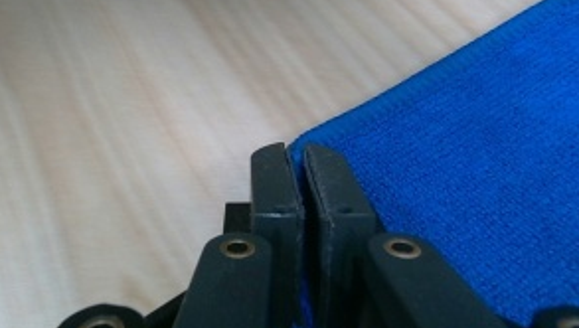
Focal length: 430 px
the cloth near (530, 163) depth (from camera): 11 cm
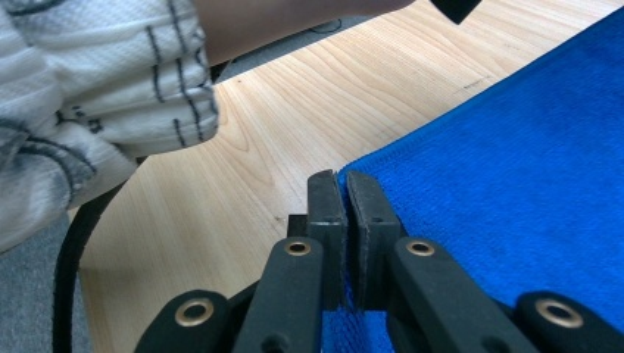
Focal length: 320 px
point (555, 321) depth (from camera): 5 cm
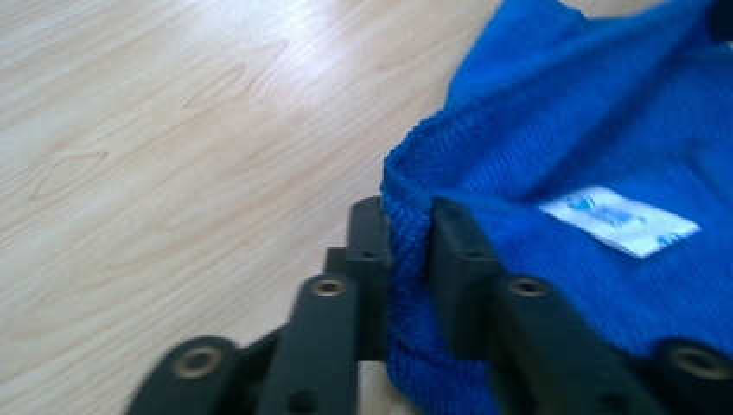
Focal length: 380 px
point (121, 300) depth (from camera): 13 cm
